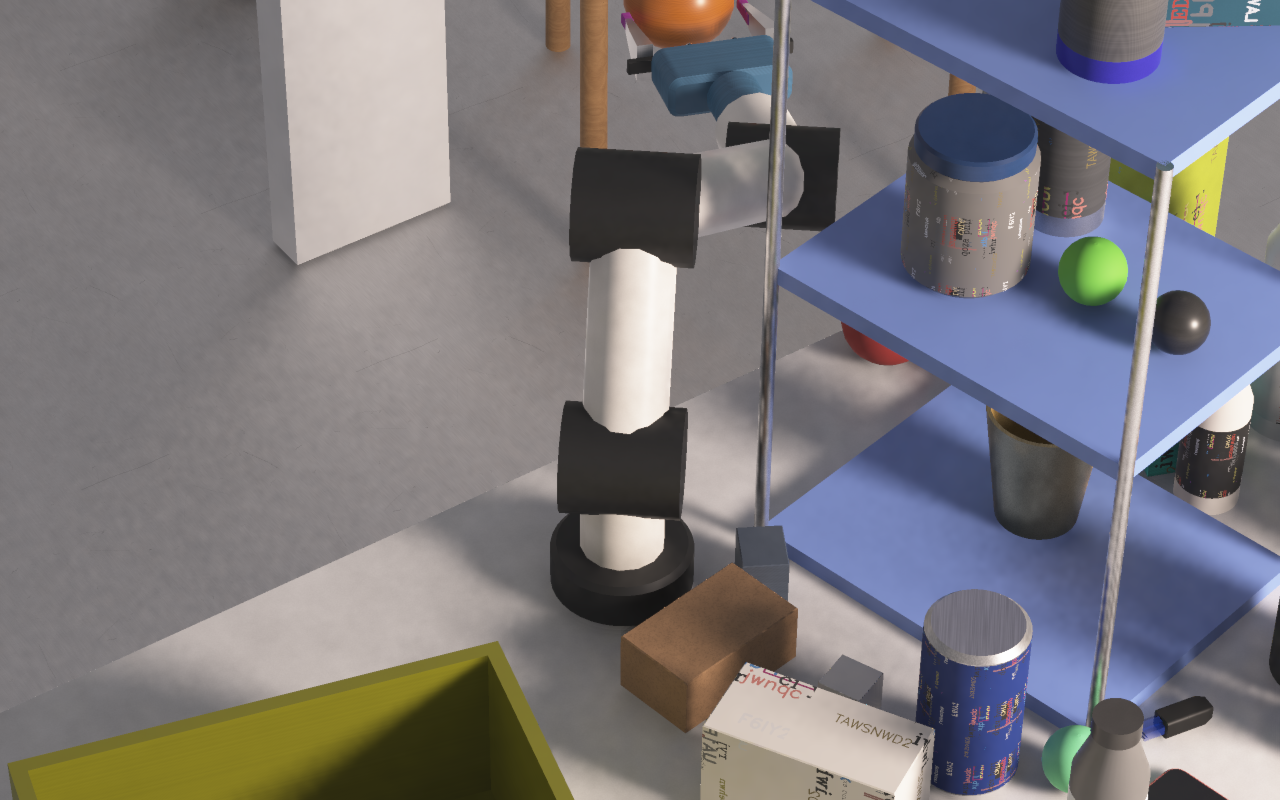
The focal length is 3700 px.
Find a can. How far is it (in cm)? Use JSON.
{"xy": [974, 689], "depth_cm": 223.2}
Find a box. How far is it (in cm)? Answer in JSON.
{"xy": [706, 645], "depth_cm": 233.4}
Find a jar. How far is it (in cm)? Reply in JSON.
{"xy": [970, 196], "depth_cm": 223.6}
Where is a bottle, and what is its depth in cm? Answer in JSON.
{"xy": [1111, 755], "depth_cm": 215.1}
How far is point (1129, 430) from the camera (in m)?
2.15
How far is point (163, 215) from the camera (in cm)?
392.8
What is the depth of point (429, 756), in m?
2.26
